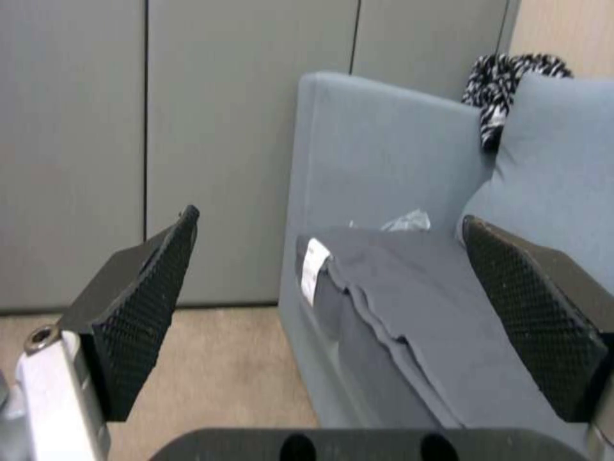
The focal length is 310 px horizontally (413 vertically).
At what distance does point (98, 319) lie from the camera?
2.95 inches

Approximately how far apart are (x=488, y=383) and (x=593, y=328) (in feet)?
1.015

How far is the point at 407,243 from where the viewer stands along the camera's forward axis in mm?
724

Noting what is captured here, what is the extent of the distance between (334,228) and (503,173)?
1.406ft

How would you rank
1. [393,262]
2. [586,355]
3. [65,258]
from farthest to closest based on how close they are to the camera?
[65,258]
[393,262]
[586,355]

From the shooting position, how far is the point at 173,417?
0.620m

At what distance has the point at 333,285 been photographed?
510 mm

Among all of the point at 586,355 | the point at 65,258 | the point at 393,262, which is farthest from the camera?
the point at 65,258

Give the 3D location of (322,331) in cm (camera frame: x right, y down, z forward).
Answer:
(2.6, 13.4, 54.7)

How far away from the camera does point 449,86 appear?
1.066 meters

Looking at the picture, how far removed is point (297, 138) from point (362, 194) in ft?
0.684

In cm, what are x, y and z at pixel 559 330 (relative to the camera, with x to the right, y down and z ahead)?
(6.3, 1.9, 7.7)

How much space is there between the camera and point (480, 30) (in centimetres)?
105.5

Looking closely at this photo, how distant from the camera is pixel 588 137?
0.613 meters

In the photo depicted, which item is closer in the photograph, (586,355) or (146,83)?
(586,355)

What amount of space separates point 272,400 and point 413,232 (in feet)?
1.563

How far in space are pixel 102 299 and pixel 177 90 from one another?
2.703 ft

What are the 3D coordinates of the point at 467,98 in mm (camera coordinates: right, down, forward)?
(540, -332, 1048)

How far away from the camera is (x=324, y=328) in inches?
21.09

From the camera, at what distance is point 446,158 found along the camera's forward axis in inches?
35.07

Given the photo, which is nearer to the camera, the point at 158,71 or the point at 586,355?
the point at 586,355

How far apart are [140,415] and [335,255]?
1.491 feet
